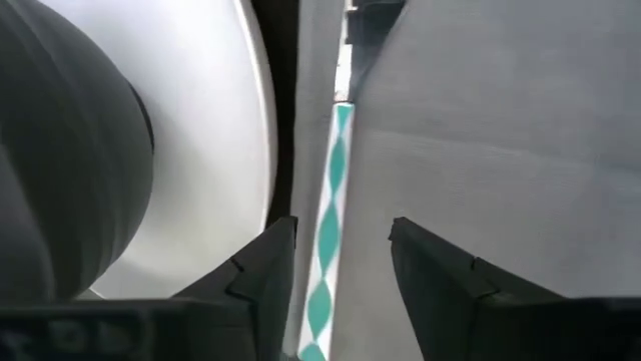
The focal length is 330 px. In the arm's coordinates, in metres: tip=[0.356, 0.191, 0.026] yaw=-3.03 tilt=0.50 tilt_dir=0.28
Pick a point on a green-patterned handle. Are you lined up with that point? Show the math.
Green-patterned handle: pixel (328, 236)
Spot straight below the gripper: (375, 203)
Offset right in the picture ≈ -0.018 m
Offset up in the picture ≈ -0.018 m
Picture right, in the arm's axes = (cos(yaw), sin(yaw)) = (cos(-3.03), sin(-3.03)) = (-0.994, -0.111)
Picture up, in the arm's axes = (-sin(yaw), cos(yaw)) = (0.111, -0.994)
Move = offset right · picture right + offset up · picture up = -0.018 · (-0.994, -0.111) + (-0.018) · (0.111, -0.994) = (0.016, 0.020) m
New position = tip + move = (0.356, 0.191) + (0.016, 0.020) = (0.372, 0.211) m
Distance to move = √(0.016² + 0.020²) = 0.026 m
Lined up (within 0.02 m)? 0.026 ≥ 0.02, so no
